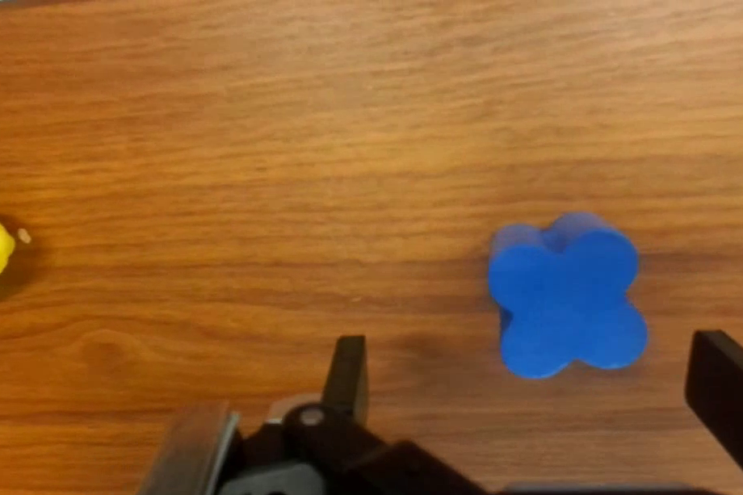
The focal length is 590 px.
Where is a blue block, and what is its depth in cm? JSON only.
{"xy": [562, 267], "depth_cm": 15.7}
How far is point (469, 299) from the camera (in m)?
0.195
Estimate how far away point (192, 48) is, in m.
0.189
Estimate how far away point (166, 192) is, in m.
0.200
